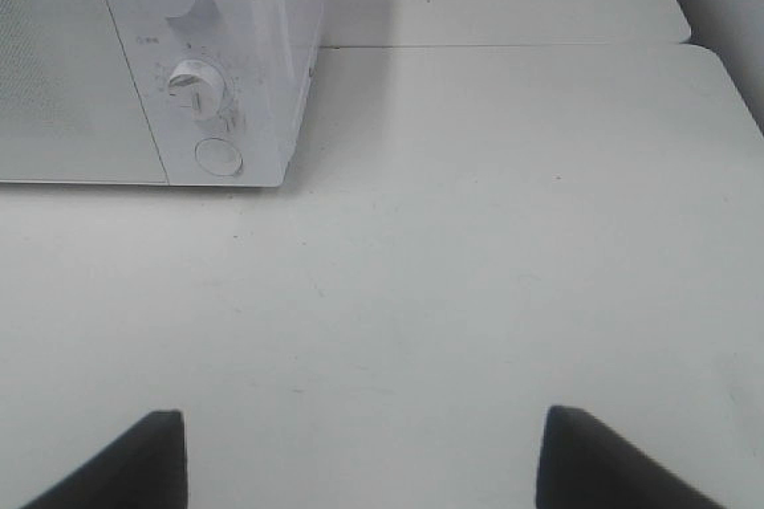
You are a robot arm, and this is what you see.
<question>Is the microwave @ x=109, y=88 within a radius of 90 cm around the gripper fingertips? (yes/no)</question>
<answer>Yes</answer>
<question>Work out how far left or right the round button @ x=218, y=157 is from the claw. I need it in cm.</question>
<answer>Roughly 10.1 cm left for the round button @ x=218, y=157.</answer>
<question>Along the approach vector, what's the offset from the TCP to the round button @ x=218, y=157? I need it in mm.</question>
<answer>Around 413 mm forward.</answer>
